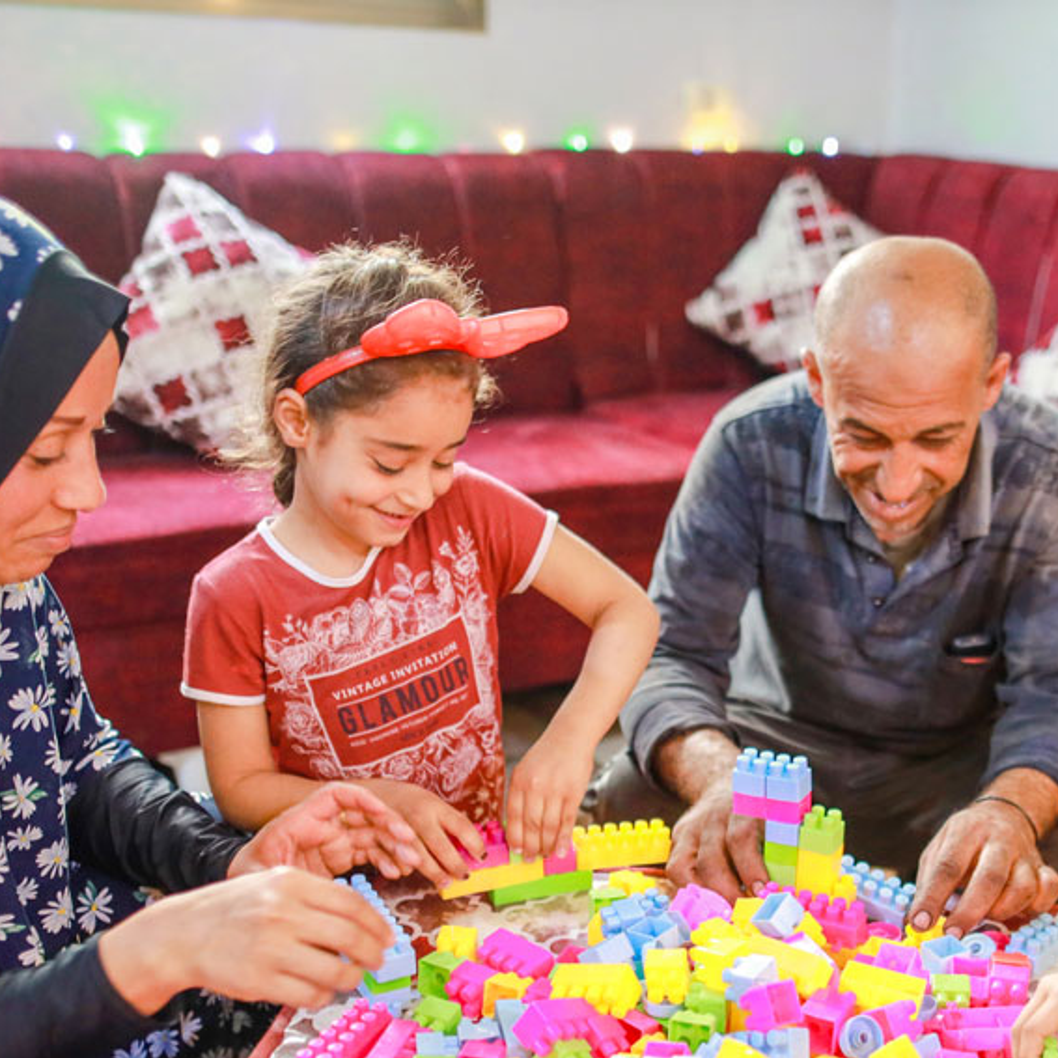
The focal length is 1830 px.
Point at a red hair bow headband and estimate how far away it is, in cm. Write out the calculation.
Position in the image: (439, 336)
Opposite edges: (293, 381), (564, 314)
Size in pixels = sqrt((564 - 293)**2 + (381 - 314)**2) = 279 px
True size ~ 22.4 cm
Distance = focal length * true size / size in pixels = 1830 * 22.4 / 279 = 146.9 cm
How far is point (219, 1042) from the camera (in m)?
1.524
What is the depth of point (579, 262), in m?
3.233
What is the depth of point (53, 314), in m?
1.191
